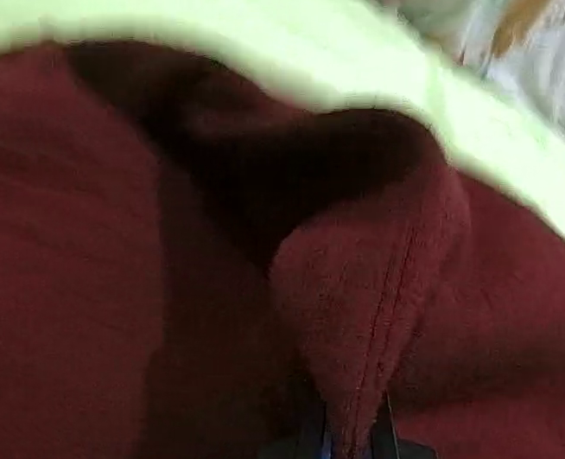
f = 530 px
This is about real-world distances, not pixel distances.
the point at (335, 360)–the point at (71, 443) distance = 75 mm
farther from camera (the point at (221, 451) vs the point at (285, 196)) = The point at (285, 196)
the point at (206, 226) range from camera = 187 mm
estimated depth of the point at (71, 443) = 124 mm
the point at (71, 276) behind the point at (335, 360) (depth) = 49 mm
